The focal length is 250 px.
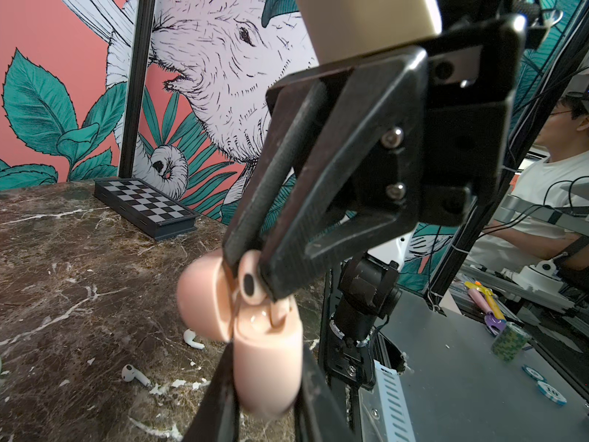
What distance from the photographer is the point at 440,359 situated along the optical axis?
20.29 inches

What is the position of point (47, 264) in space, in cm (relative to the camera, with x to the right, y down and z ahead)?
(-38.1, 6.3, 34.2)

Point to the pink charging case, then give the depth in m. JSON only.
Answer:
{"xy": [267, 362], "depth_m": 0.066}

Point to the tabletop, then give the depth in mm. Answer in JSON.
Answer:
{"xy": [34, 268], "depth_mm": 326}

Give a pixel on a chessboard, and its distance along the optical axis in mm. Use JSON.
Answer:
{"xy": [145, 206], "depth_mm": 540}

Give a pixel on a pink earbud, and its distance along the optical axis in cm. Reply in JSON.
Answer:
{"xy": [249, 284], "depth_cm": 7.4}

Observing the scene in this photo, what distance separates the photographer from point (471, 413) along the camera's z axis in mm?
422

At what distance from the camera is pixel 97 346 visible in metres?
0.27

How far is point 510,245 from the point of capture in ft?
3.82

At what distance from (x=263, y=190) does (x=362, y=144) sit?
0.116 feet

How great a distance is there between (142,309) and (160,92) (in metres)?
0.67

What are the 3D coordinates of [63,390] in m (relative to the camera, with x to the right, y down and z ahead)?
(-0.229, 0.158, 0.225)

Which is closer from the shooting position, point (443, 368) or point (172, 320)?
point (172, 320)

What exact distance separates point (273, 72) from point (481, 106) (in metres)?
0.68

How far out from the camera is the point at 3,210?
0.40 meters

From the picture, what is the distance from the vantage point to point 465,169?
0.342 ft

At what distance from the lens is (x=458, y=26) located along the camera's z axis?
0.09 meters

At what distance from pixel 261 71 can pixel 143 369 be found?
0.68 m

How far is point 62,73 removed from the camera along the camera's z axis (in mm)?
527

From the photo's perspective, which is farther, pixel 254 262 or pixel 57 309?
pixel 57 309

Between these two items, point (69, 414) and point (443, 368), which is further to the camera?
point (443, 368)
